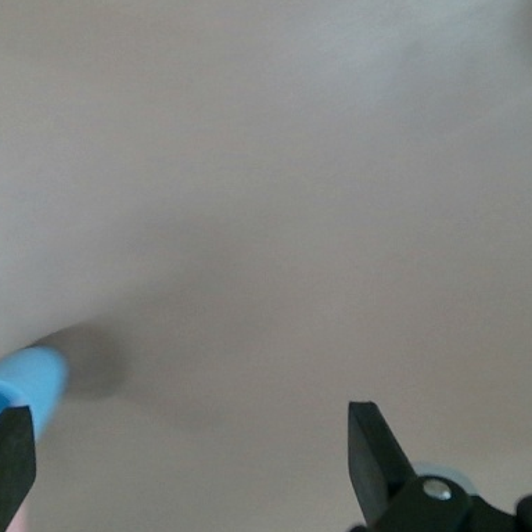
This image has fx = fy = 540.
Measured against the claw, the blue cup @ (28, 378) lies left.
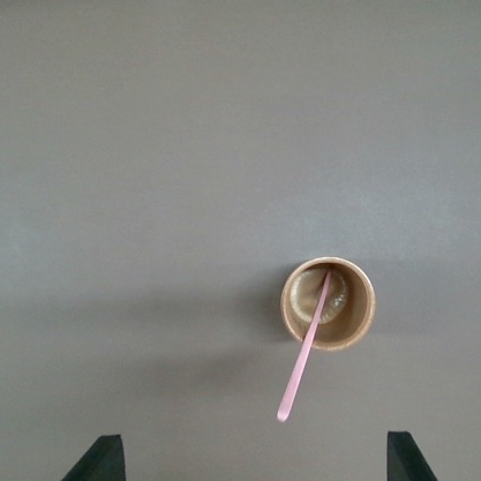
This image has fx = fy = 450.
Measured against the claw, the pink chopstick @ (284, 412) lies right.
